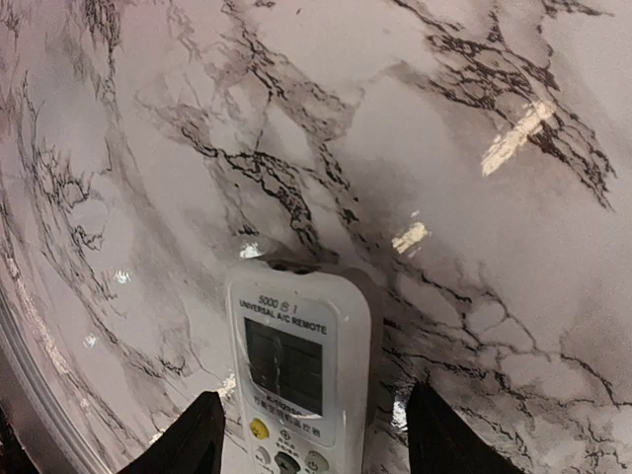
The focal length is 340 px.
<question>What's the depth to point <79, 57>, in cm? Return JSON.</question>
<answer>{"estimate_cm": 14.5}</answer>
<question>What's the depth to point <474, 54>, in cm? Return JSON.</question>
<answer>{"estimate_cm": 7.8}</answer>
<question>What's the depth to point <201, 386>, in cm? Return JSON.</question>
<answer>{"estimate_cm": 14.0}</answer>
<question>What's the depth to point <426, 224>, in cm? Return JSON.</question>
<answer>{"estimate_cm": 9.2}</answer>
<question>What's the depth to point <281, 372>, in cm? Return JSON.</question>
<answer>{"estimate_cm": 8.7}</answer>
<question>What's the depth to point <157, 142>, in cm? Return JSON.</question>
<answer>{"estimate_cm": 12.7}</answer>
